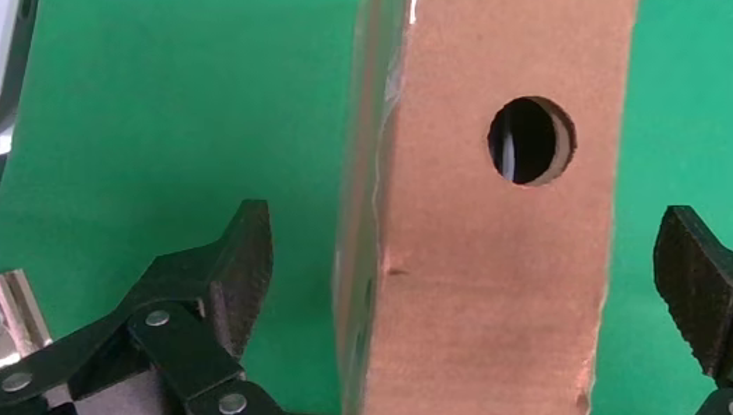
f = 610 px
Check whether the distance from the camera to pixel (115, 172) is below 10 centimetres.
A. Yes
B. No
B
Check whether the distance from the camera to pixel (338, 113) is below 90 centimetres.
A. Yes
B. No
A
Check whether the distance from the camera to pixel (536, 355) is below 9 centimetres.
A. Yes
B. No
B
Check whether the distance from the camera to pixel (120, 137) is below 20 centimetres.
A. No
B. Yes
A
